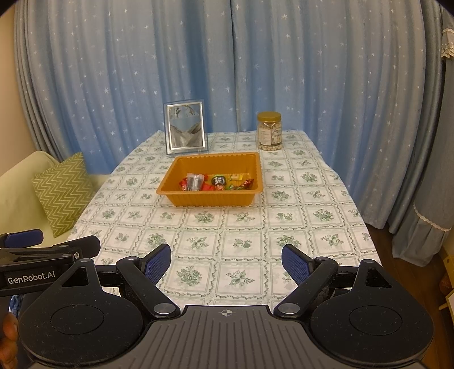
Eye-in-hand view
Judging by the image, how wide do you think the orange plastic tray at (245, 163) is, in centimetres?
27.4 centimetres or so.

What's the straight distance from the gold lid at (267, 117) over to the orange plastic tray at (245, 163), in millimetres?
They're about 228 millimetres apart.

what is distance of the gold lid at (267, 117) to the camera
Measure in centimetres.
It's about 75.2 centimetres away.

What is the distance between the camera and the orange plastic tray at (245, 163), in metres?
Looks like 0.671 metres.

